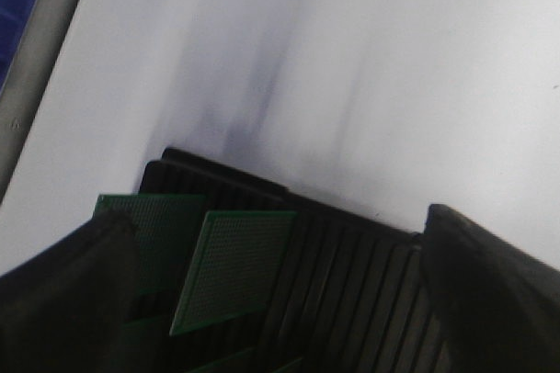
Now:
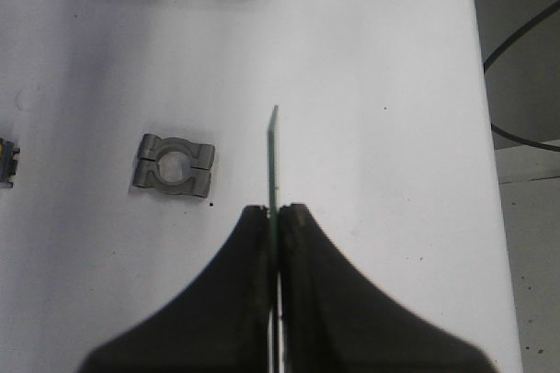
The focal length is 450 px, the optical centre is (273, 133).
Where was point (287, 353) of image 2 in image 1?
on the gripper
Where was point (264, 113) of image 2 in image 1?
out of view
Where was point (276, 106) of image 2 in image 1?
out of view
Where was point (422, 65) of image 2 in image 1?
out of view
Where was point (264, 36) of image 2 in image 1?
out of view
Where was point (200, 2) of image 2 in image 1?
out of view
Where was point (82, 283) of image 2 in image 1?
out of view
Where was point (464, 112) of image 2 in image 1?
out of view
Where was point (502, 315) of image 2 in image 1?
out of view
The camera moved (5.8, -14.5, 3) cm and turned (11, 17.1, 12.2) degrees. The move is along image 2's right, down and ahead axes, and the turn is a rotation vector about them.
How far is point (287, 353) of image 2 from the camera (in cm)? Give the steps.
In image 1: it moves with the camera, so can't triangulate
Estimated depth ≈ 8.3 cm
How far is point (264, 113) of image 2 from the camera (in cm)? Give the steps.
In image 1: out of view, so can't triangulate
Estimated depth ≈ 34.6 cm
